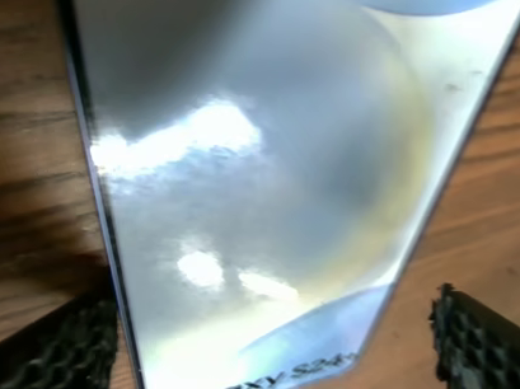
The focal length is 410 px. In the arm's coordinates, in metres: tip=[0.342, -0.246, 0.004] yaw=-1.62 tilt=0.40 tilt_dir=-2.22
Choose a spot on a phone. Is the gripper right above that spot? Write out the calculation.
Phone: pixel (285, 54)
Where the gripper would land: (259, 263)
Gap right in the picture ≈ 0.005 m
Gap up in the picture ≈ 0.056 m
Picture right, in the arm's axes = (cos(yaw), sin(yaw)) = (cos(-1.62), sin(-1.62)) = (-0.049, -0.999)
Picture up, in the arm's axes = (-sin(yaw), cos(yaw)) = (0.999, -0.049)
Move = gap right · picture right + gap up · picture up = 0.005 · (-0.049, -0.999) + 0.056 · (0.999, -0.049) = (0.056, -0.008) m
Target = tip + move = (0.342, -0.246) + (0.056, -0.008) = (0.398, -0.254) m
Length of the move = √(0.056² + (-0.008)²) = 0.057 m
Lined up (within 0.02 m)? 0.057 ≥ 0.02, so no
